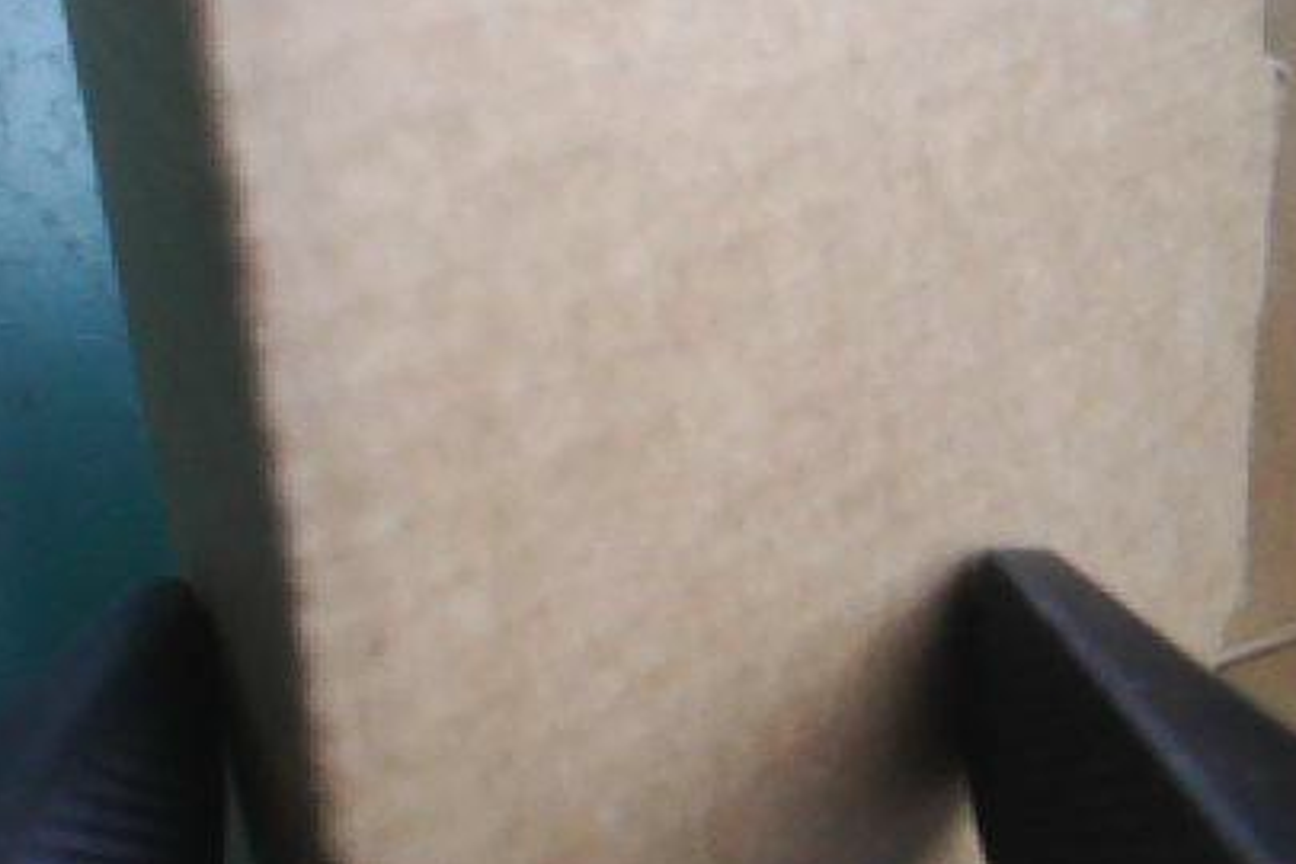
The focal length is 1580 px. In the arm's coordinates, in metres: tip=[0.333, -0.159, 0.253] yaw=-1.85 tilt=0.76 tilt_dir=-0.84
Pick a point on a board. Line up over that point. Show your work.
Board: at (686, 219)
Where the gripper would land: (598, 682)
Error right in the image: about -0.010 m (measured parallel to the ground, though from here the point appears right of the landing spot)
Error up in the image: about 0.027 m
Image right, in the arm's axes = (cos(yaw), sin(yaw)) = (cos(-1.85), sin(-1.85)) = (-0.276, -0.961)
Image up, in the arm's axes = (-sin(yaw), cos(yaw)) = (0.961, -0.276)
Move = error right * image right + error up * image up = -0.010 * (-0.276, -0.961) + 0.027 * (0.961, -0.276) = (0.029, 0.002) m
New position = tip + move = (0.333, -0.159) + (0.029, 0.002) = (0.362, -0.157) m
Length of the move = sqrt(0.029^2 + 0.002^2) = 0.029 m
Lined up before moving (within 0.02 m)? 0.029 >= 0.02, so no
